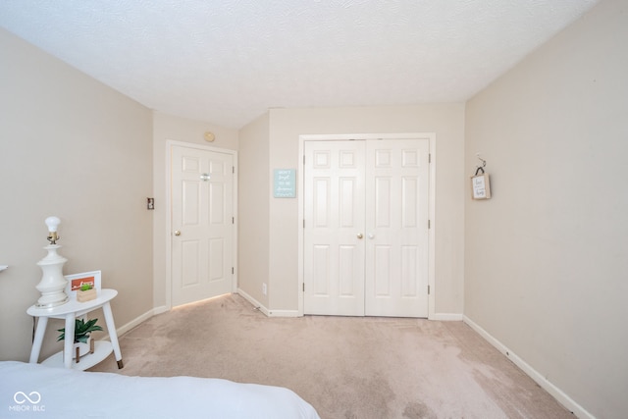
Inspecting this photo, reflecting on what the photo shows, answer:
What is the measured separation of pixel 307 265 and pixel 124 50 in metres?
2.47

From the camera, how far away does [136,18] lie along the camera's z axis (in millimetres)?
1366

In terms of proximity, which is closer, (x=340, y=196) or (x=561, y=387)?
(x=561, y=387)

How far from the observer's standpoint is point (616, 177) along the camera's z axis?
48.2 inches

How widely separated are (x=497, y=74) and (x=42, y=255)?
3894 millimetres

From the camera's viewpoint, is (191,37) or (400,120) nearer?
(191,37)

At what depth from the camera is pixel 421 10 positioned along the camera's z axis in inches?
51.7

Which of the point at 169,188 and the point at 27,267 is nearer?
the point at 27,267

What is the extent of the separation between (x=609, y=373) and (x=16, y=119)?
3.95m

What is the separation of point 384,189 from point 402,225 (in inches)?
17.9

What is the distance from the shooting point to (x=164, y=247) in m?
2.76

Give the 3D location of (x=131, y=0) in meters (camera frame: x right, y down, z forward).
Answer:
(-1.01, -1.16, 1.25)

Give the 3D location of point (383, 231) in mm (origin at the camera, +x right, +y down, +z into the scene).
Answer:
(793, 247, 2578)

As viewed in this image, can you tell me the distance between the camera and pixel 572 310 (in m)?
1.43

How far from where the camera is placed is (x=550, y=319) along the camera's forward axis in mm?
1561

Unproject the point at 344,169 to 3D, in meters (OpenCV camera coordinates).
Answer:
(0.36, -0.47, 2.61)

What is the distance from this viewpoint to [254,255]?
116 inches

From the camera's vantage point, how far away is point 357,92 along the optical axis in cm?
224

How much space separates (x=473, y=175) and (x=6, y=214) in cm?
377

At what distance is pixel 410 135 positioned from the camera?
2525mm

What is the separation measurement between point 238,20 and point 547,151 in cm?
226

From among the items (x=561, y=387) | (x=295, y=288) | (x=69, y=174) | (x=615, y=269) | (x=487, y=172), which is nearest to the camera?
(x=615, y=269)

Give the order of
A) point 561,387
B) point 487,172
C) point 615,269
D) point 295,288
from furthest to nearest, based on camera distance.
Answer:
point 295,288 > point 487,172 > point 561,387 > point 615,269
